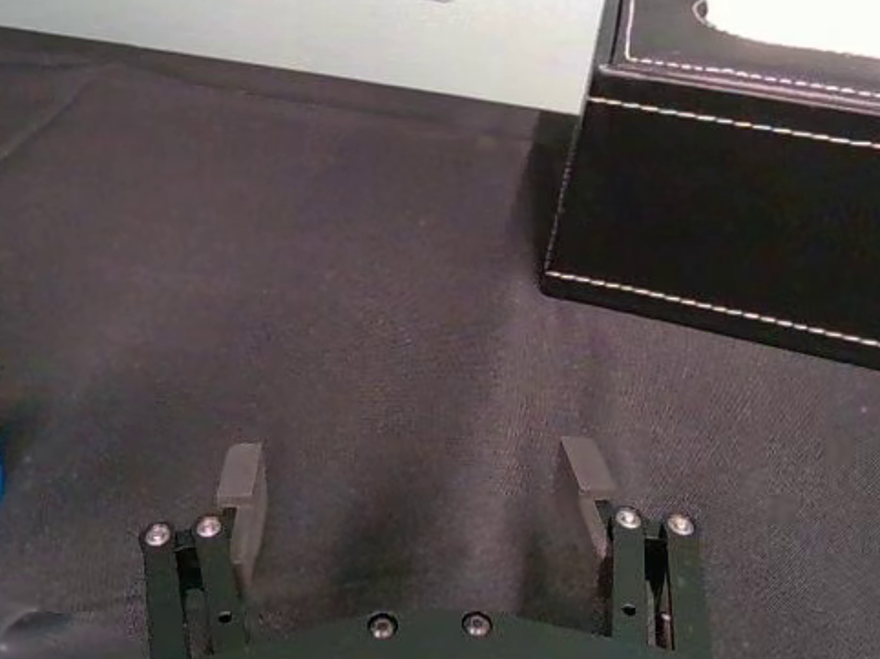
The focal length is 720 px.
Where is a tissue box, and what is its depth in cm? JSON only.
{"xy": [753, 185], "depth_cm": 22.5}
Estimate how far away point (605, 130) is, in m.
0.229
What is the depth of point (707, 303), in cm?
25.8
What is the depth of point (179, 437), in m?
0.225
